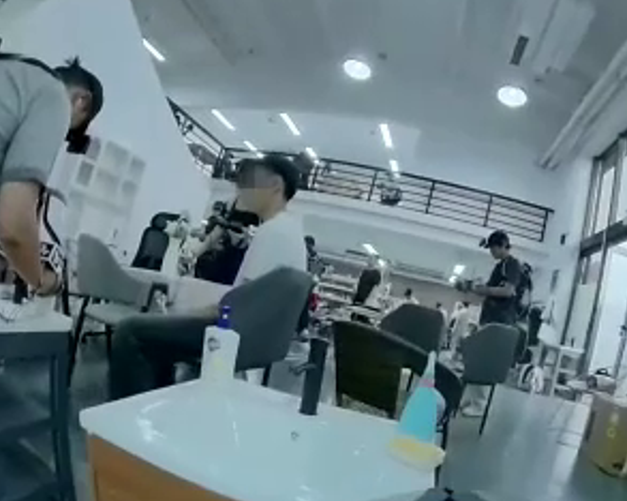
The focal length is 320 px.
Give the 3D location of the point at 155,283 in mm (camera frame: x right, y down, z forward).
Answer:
(-781, 135, 1650)

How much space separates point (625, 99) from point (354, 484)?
17.884 ft

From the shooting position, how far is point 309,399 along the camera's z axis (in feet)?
2.325

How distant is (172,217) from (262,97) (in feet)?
17.032

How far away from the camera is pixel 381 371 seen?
36.34 inches

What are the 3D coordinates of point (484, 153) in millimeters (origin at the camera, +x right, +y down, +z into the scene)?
(3159, -2064, 5768)

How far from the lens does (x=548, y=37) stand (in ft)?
11.407

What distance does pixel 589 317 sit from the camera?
3319 mm

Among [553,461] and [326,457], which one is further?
[553,461]

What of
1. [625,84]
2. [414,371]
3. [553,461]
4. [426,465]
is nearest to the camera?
[426,465]

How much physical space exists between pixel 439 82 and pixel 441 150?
1313mm

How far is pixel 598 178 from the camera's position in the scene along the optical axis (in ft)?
13.820

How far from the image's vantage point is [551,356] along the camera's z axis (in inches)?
144.01

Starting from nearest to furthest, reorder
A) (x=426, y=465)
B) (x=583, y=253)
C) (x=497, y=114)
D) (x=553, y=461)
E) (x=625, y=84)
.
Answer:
(x=426, y=465) → (x=553, y=461) → (x=625, y=84) → (x=583, y=253) → (x=497, y=114)

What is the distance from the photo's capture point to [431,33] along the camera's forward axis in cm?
478.3

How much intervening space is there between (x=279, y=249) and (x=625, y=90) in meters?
4.995

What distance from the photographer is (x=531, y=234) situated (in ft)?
16.557

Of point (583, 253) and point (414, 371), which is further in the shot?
point (583, 253)

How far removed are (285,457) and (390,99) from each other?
6.761 m

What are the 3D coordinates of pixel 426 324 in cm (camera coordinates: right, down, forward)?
(67.9, 44.5, 187.1)

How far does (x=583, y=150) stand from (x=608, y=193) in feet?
3.652

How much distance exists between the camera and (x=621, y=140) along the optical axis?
3559 millimetres

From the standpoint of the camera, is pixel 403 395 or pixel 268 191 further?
pixel 268 191
